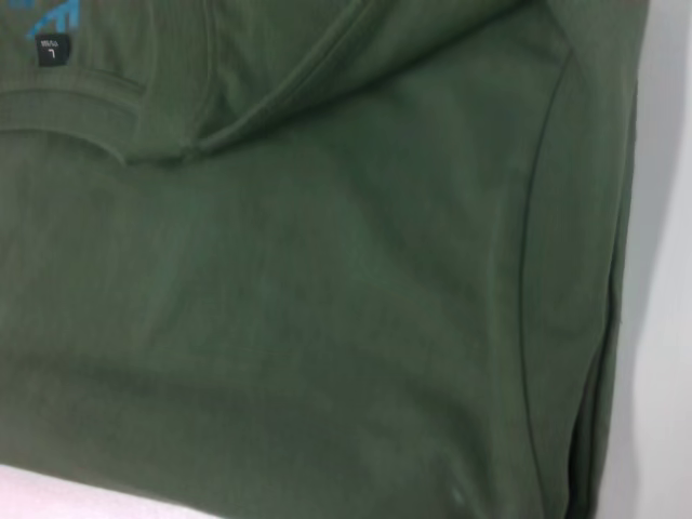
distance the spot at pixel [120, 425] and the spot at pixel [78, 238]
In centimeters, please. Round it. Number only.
8
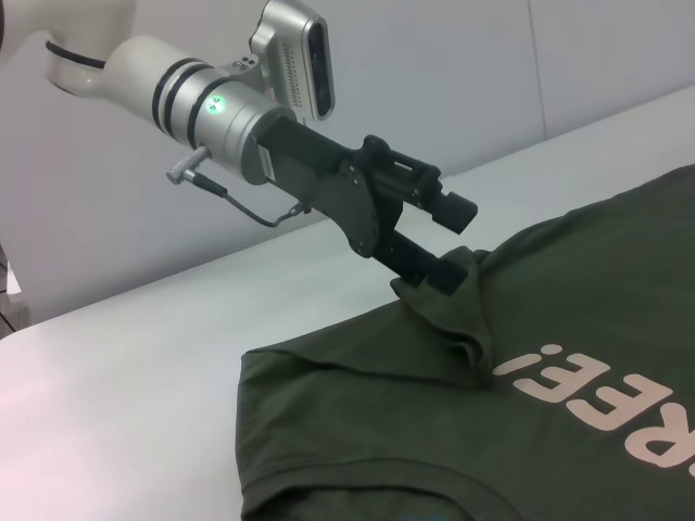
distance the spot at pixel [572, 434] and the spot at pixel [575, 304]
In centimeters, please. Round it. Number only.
16
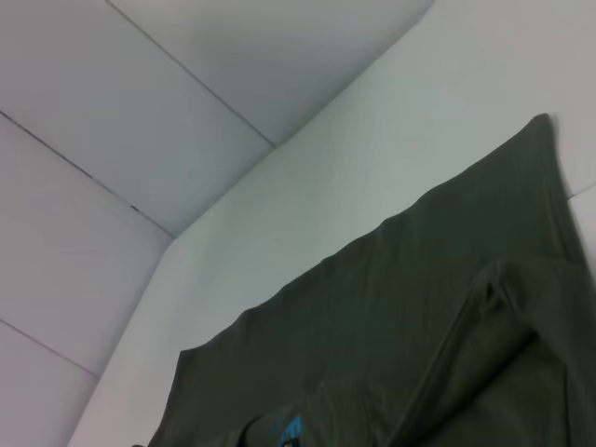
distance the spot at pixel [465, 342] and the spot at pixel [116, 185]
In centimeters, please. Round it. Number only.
104
